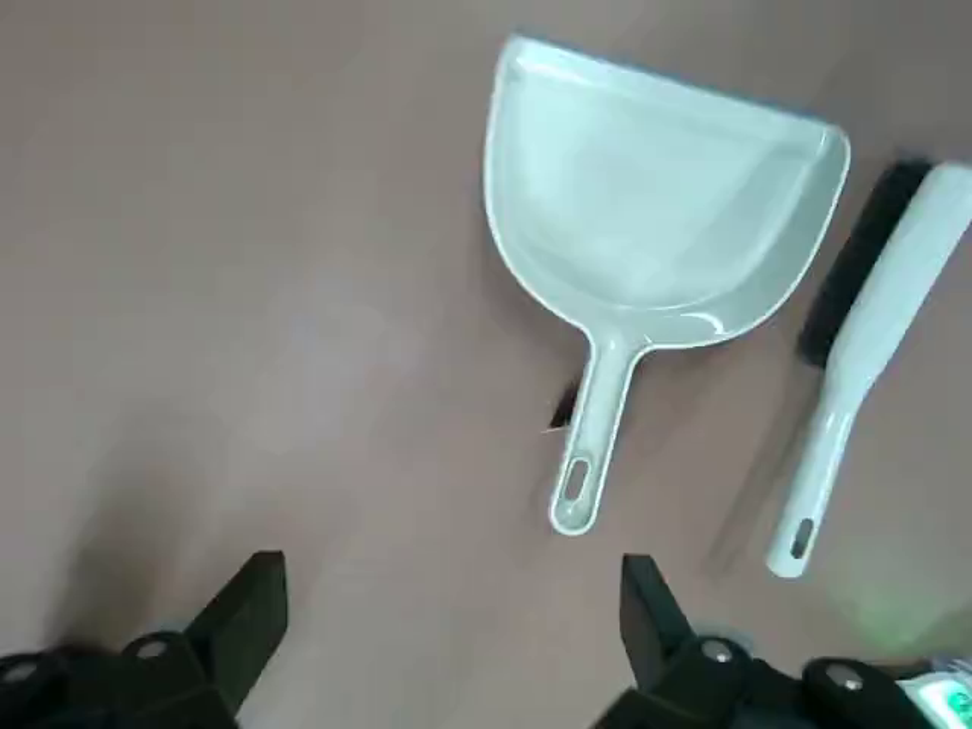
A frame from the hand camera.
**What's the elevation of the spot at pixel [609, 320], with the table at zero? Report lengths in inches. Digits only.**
1.2

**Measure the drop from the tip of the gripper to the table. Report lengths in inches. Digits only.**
11.4

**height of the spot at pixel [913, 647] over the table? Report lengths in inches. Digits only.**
0.0

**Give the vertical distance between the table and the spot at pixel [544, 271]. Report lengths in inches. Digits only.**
0.6

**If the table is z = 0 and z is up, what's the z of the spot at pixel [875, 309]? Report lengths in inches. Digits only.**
2.0

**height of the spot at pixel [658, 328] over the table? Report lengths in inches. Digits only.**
1.2

